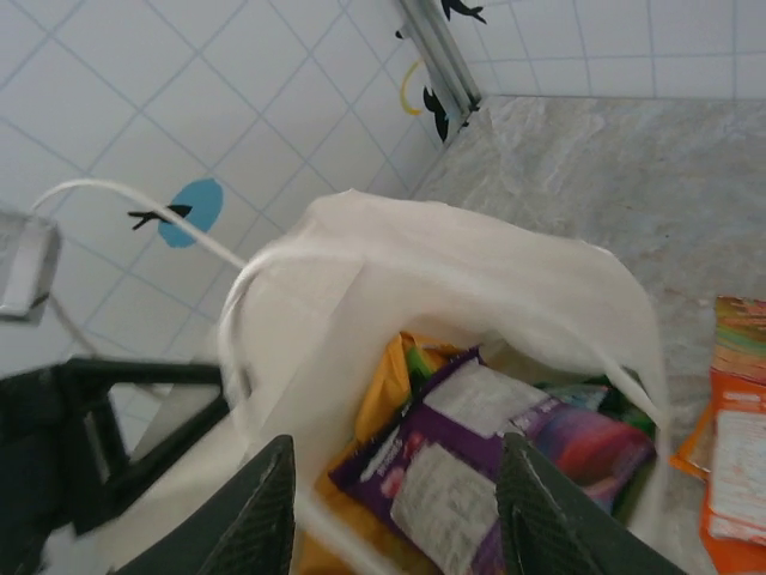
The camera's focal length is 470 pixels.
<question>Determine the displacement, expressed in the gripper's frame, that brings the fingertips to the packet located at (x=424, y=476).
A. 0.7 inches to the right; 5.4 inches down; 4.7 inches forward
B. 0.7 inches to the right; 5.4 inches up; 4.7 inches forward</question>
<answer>A</answer>
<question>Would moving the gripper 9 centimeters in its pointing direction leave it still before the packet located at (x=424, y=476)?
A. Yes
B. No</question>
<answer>A</answer>
